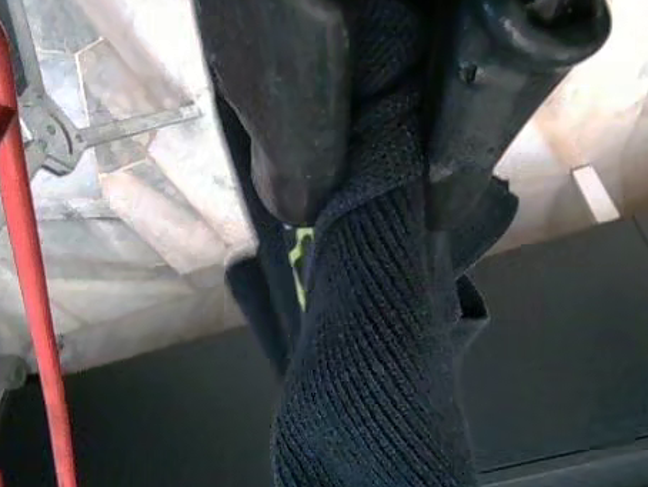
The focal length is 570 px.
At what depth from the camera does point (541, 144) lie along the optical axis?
0.978 metres

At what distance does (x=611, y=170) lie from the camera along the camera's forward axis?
1029 mm

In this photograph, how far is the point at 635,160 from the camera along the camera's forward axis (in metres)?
1.013

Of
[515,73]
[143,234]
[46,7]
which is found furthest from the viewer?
[143,234]

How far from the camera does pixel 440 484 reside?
0.068 metres

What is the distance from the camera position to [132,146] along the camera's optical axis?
948mm

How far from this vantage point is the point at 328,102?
0.065 metres

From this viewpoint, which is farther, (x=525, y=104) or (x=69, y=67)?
(x=69, y=67)

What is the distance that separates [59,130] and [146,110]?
324mm

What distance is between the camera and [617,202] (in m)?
1.091

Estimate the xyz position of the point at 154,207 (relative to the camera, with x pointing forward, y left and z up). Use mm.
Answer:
(1050, 305, 64)

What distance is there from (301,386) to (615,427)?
67.3cm

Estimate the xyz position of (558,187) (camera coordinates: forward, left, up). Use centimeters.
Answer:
(105.6, -44.8, 10.6)

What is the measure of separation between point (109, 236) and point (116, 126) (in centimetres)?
44.3

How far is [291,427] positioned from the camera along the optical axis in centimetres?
7.0

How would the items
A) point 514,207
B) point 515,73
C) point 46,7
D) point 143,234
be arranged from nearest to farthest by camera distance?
point 515,73
point 514,207
point 46,7
point 143,234

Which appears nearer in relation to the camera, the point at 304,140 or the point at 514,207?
the point at 304,140

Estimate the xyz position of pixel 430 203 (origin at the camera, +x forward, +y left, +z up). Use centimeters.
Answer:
(7.6, -1.4, 0.5)

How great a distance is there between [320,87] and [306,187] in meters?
0.016

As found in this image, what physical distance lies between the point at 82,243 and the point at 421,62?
3.777 ft

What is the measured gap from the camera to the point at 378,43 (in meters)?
0.068

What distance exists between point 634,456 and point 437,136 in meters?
0.666

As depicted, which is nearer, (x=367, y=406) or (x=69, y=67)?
(x=367, y=406)
